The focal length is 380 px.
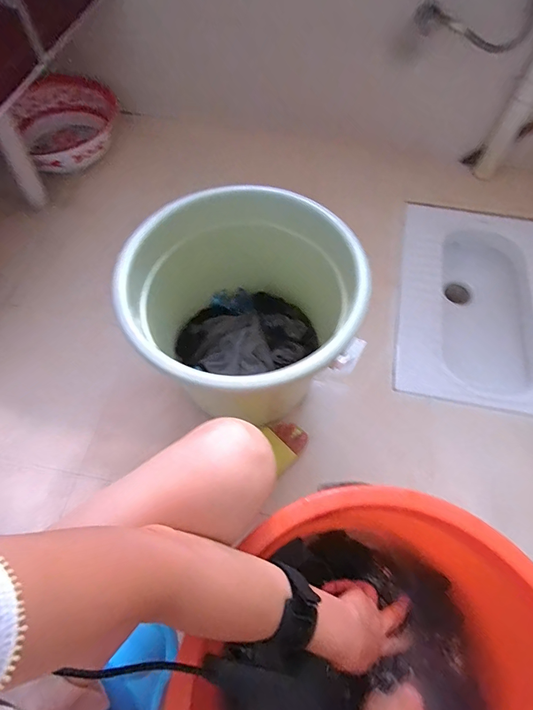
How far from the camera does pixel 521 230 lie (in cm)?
102.3

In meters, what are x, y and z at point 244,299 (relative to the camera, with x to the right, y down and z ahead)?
(-0.046, -0.117, 0.810)

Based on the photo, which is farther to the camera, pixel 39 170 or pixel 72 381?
pixel 39 170

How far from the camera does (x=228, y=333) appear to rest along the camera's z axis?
0.75m

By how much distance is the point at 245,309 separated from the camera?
0.78m

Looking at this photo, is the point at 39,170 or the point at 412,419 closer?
the point at 412,419

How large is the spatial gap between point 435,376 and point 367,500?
21.03 inches

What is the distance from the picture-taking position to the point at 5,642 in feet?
0.51

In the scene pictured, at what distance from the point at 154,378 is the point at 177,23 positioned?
37.32 inches

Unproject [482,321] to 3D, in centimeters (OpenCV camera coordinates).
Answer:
(53.3, -8.4, 94.2)

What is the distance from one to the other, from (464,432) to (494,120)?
834 mm

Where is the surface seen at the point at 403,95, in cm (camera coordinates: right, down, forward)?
(36.6, -69.5, 102.4)

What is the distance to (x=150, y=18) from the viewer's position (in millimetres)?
1019

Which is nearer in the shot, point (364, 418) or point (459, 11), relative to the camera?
point (364, 418)

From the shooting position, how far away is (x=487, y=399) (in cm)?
80.4

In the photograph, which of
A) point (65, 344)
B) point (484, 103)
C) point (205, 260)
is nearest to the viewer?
point (205, 260)

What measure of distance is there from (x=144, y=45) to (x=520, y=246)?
1224 mm

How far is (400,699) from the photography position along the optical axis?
38.1 cm

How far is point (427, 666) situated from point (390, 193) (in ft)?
3.87

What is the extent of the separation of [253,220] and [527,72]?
32.14 inches

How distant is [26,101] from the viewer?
1.04 metres

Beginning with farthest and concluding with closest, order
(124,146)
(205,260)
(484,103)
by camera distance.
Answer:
(124,146) → (484,103) → (205,260)

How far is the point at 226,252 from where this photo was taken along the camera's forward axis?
2.368 ft
